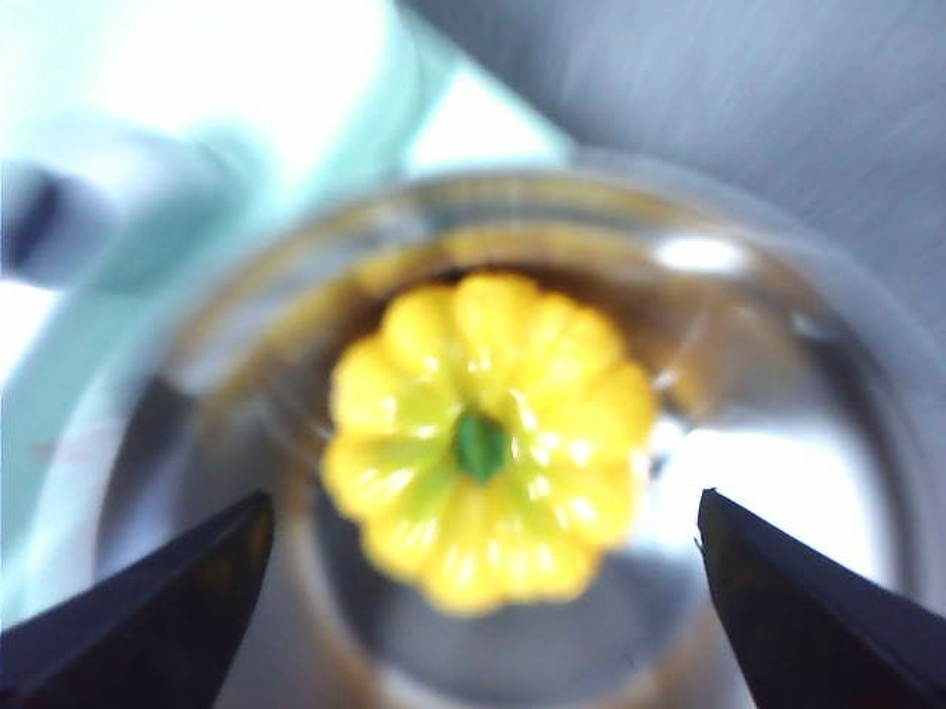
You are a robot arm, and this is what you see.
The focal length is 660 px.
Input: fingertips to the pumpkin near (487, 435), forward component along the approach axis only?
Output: About 2.0 centimetres.
